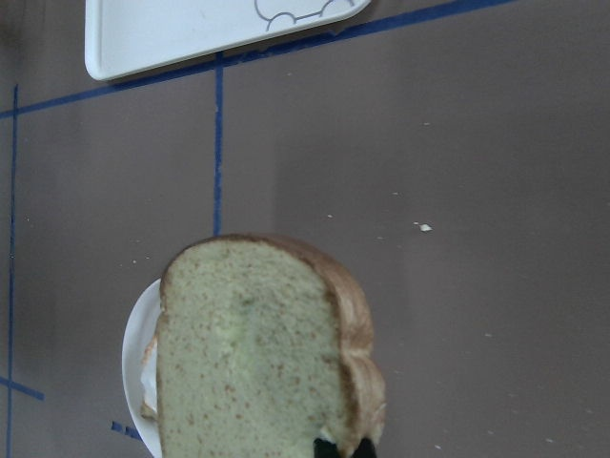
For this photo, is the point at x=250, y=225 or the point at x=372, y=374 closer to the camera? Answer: The point at x=372, y=374.
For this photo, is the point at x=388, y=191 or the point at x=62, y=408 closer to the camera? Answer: The point at x=388, y=191.
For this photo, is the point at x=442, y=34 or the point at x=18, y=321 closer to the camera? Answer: The point at x=442, y=34.
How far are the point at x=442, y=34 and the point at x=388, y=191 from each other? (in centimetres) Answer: Roughly 12.1 centimetres.
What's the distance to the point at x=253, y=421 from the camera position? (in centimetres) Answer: Roughly 15.4 centimetres.
